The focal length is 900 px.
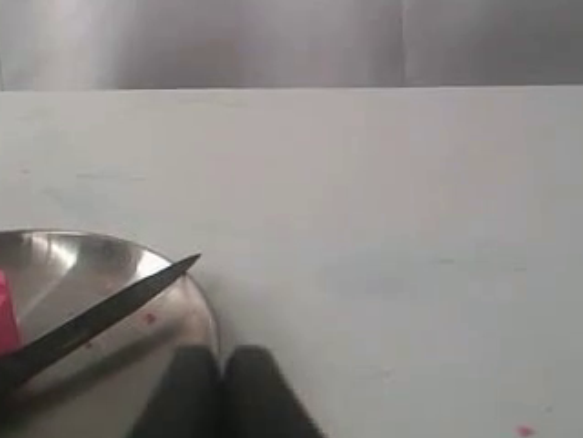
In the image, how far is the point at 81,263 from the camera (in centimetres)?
50.1

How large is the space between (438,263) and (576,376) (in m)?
0.105

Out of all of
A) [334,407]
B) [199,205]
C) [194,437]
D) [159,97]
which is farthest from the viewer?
[159,97]

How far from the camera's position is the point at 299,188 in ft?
1.902

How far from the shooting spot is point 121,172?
61.9 cm

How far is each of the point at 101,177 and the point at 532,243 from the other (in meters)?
0.287

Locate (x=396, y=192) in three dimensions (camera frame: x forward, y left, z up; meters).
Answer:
(0.569, -0.065, 0.017)

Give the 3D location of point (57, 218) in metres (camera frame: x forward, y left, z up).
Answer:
(0.567, 0.150, 0.000)

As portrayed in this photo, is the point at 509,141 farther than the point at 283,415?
Yes

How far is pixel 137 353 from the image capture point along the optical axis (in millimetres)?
438

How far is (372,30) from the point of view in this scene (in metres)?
0.779

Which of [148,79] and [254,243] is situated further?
[148,79]

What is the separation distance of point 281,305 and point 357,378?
69 millimetres

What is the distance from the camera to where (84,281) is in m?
0.492

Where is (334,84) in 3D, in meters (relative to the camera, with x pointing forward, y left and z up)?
(0.807, -0.038, 0.120)

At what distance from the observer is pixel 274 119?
0.682m

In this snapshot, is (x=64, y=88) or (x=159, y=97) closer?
(x=159, y=97)

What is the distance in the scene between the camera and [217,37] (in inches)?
31.39

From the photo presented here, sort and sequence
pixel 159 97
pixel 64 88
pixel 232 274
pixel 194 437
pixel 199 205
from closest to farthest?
pixel 194 437 < pixel 232 274 < pixel 199 205 < pixel 159 97 < pixel 64 88

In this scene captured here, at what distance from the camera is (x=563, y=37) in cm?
76.6

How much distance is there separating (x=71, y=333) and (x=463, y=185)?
0.265m

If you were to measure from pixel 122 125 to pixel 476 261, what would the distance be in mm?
319

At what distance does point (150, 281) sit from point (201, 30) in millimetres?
392
